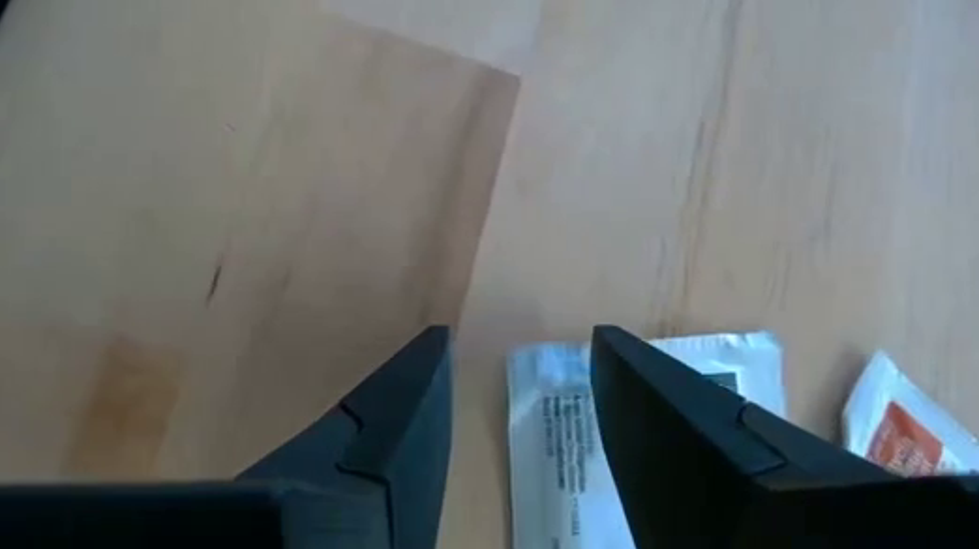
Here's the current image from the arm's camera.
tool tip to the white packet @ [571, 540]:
3.8 cm
